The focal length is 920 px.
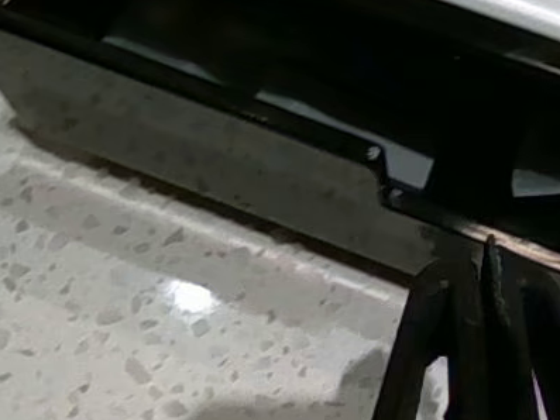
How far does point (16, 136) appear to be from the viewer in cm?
23.3

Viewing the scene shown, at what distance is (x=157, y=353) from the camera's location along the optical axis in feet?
0.68

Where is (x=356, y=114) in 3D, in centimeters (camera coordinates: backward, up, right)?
(-19.4, 1.9, 1.6)

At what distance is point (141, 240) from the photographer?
0.22 metres

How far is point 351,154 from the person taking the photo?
0.525ft

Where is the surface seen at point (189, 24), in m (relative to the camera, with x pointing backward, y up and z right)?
(-0.201, 0.038, -0.018)

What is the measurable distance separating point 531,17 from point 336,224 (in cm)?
5.7

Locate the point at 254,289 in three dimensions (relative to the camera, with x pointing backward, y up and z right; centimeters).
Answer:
(-21.0, -1.8, -0.5)

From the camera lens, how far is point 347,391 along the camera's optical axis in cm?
19.8

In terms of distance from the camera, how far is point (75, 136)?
8.22 inches

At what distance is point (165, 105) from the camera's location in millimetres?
173

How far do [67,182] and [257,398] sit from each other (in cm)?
7.0

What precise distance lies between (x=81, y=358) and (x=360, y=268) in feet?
0.21

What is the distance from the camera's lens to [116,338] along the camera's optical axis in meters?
0.21

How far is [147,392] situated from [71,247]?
0.131ft

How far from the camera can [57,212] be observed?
8.78 inches
